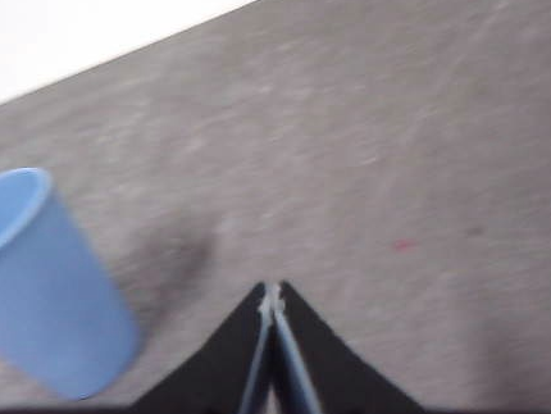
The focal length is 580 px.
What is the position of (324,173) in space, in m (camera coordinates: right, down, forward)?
(0.033, -0.022, 0.380)

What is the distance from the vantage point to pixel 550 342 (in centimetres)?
23.1

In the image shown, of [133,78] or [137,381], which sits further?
[133,78]

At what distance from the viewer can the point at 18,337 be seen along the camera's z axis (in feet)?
0.896

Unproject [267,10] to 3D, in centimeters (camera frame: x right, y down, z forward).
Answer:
(-1.0, -23.5, 68.3)

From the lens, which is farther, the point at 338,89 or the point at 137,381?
the point at 338,89

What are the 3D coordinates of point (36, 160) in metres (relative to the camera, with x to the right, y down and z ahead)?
(-0.252, -0.049, 0.609)

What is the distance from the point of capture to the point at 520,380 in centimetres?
22.5

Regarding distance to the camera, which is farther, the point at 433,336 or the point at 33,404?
the point at 33,404

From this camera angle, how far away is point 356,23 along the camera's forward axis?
0.548m

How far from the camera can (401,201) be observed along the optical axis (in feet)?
1.076

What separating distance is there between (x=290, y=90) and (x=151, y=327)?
0.249m

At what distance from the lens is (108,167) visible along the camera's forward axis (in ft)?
1.729

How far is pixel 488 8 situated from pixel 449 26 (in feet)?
0.111

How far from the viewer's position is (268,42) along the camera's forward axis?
0.603 m

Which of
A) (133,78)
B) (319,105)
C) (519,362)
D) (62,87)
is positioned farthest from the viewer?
(62,87)

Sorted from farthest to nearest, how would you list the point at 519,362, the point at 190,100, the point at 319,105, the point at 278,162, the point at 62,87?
1. the point at 62,87
2. the point at 190,100
3. the point at 319,105
4. the point at 278,162
5. the point at 519,362

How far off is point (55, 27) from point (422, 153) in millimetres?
591

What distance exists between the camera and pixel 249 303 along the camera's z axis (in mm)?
117

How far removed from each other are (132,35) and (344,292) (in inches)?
23.16

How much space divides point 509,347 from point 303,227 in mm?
142

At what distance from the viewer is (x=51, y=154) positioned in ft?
1.983

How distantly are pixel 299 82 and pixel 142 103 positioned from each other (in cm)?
20.0
